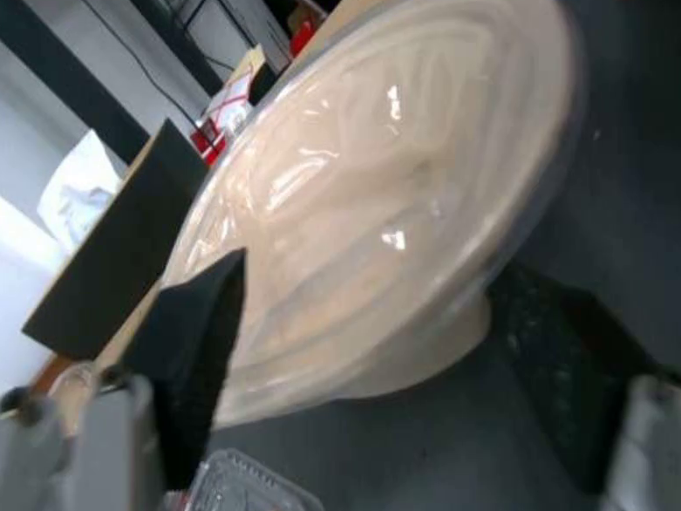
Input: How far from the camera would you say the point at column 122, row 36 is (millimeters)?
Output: 866
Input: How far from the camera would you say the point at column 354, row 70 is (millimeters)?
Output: 210
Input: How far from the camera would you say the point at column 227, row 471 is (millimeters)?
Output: 226
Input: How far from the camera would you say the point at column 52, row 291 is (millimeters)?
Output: 447
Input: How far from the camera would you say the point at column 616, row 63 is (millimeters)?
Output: 184
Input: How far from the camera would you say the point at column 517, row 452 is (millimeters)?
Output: 140
